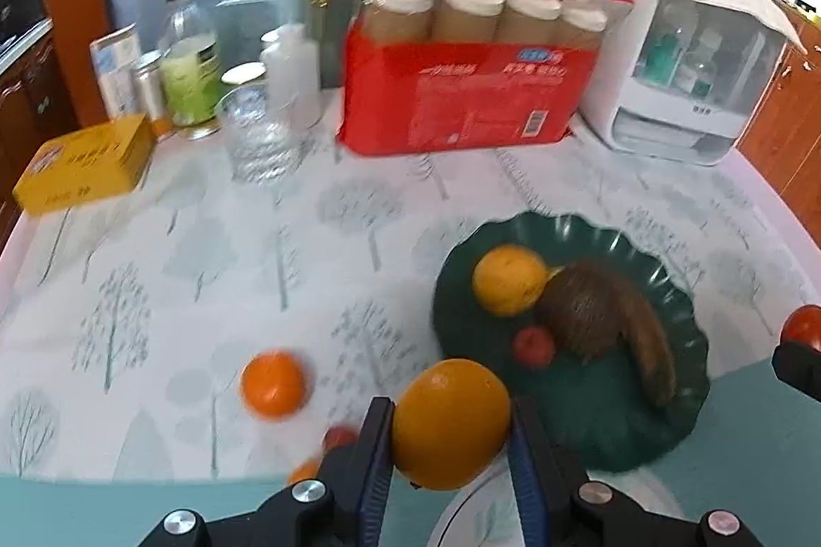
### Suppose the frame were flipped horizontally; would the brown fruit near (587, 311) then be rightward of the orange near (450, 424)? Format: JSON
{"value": "no"}

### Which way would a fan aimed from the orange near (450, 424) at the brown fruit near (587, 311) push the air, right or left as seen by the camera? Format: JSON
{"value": "right"}

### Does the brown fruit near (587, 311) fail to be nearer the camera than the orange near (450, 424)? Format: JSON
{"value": "yes"}

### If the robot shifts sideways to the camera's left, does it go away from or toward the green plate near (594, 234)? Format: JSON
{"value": "away from"}

